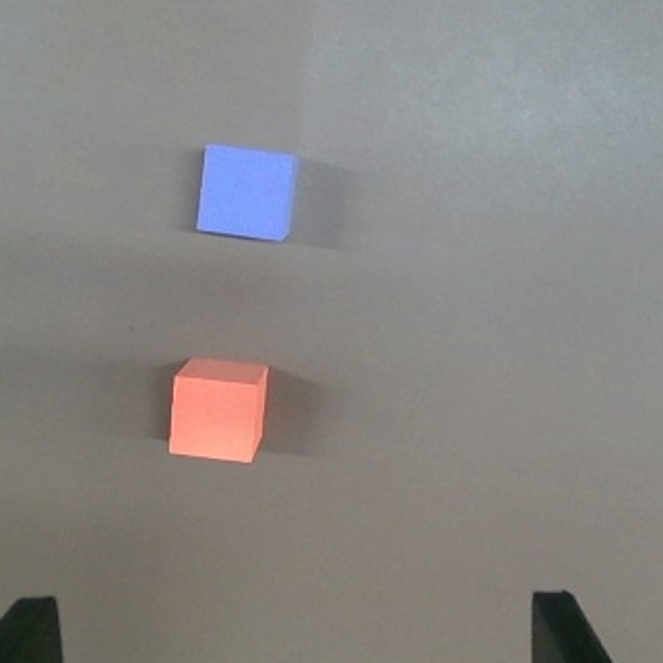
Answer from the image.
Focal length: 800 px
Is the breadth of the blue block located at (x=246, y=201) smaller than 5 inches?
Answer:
Yes
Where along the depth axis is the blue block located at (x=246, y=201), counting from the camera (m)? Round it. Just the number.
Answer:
0.56
